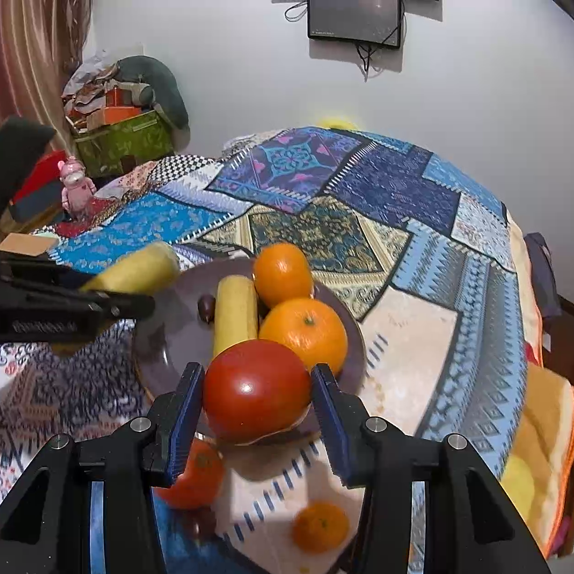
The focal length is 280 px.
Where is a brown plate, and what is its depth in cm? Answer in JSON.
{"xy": [173, 339], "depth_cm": 23.2}
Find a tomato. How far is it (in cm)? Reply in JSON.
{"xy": [257, 382], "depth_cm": 10.3}
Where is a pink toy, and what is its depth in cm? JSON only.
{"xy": [79, 188], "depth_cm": 78.8}
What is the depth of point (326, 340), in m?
0.187
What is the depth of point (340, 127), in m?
1.090
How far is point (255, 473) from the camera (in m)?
0.165
